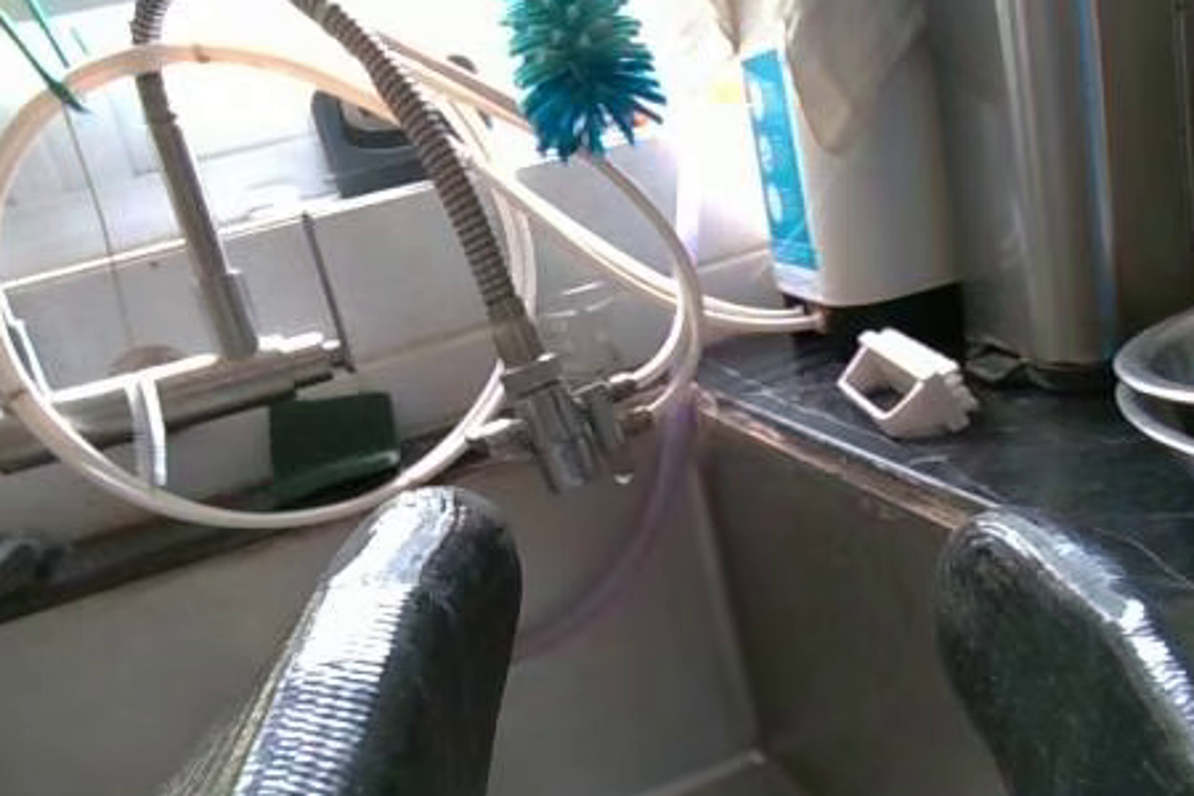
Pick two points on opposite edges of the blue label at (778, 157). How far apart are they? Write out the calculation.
Actual size ~ 10.2 cm
Edges: (762, 55), (797, 267)
Size in the image = sqrt((797 - 762)**2 + (267 - 55)**2) = 215 px
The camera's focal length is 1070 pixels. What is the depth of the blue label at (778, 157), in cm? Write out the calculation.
Distance from the camera = focal length * actual size / size in the image = 1070 * 10.2 / 215 = 50.8 cm
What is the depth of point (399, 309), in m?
0.554
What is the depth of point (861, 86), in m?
0.458
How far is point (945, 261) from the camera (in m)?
0.490
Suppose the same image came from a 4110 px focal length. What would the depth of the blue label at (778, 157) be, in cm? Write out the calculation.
Distance from the camera = focal length * actual size / size in the image = 4110 * 10.2 / 215 = 195.0 cm
